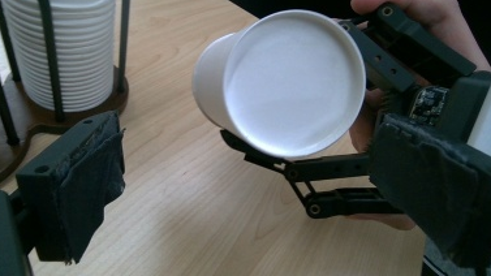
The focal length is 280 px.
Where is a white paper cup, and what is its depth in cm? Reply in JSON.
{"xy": [279, 73], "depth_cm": 10.7}
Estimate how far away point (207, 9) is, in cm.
49.6
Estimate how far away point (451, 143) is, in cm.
6.3
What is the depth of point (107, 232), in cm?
19.9
